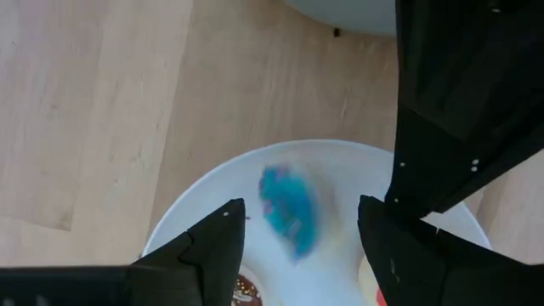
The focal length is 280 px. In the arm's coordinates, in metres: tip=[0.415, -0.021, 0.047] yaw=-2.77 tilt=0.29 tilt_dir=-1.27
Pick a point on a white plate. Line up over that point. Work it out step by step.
White plate: at (316, 283)
Spot straight below the gripper: (291, 185)
Gap right in the image ≈ 0.015 m
Gap up in the image ≈ -0.060 m
Image right, in the arm's axes = (cos(yaw), sin(yaw)) = (cos(-2.77), sin(-2.77)) = (-0.932, -0.363)
Image up, in the arm's axes = (-sin(yaw), cos(yaw)) = (0.363, -0.932)
Move = gap right * image right + gap up * image up = 0.015 * (-0.932, -0.363) + (-0.060) * (0.363, -0.932) = (-0.036, 0.050) m
New position = tip + move = (0.415, -0.021) + (-0.036, 0.050) = (0.379, 0.029) m
Distance to move = sqrt((-0.036)^2 + 0.050^2) = 0.062 m
Lined up before moving (within 0.02 m)? 0.062 >= 0.02, so no
